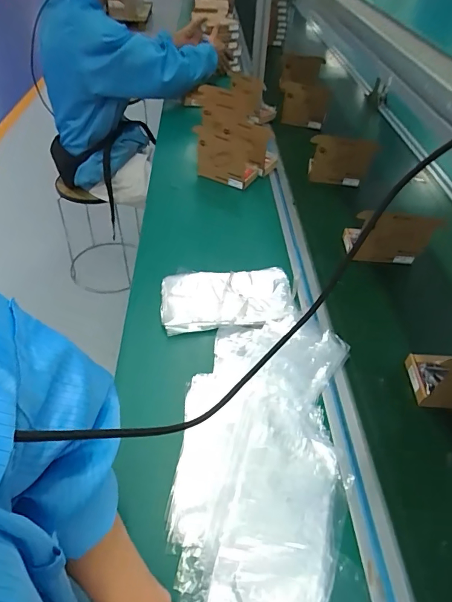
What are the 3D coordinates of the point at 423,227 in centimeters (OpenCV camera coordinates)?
(36.3, -13.5, 75.8)

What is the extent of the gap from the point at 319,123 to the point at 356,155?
43.3 centimetres

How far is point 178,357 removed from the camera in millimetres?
632

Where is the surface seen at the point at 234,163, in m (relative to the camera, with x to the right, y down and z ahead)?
(0.020, -0.338, 1.014)

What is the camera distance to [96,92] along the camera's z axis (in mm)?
1292

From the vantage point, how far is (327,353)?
65.2cm

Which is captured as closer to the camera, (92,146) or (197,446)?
(197,446)

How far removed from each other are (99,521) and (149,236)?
0.805 metres

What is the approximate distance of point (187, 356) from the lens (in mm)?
630

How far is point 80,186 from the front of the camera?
149.1 cm

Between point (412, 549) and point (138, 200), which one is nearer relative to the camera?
point (412, 549)

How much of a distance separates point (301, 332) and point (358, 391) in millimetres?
123

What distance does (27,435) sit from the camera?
200mm

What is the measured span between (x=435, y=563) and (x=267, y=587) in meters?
0.201

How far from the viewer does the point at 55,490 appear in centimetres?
29.4

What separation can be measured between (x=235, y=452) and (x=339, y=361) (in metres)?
0.227

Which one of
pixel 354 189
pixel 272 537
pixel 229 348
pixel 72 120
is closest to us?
pixel 272 537

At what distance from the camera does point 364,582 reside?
435 millimetres

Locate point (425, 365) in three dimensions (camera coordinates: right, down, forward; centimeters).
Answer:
(30.2, 9.8, 62.5)

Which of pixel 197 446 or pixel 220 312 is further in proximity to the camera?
pixel 220 312

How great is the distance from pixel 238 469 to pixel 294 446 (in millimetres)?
81

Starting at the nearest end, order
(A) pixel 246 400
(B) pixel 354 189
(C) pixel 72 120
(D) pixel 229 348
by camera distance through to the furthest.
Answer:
(A) pixel 246 400, (D) pixel 229 348, (B) pixel 354 189, (C) pixel 72 120

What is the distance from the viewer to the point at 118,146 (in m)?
1.465
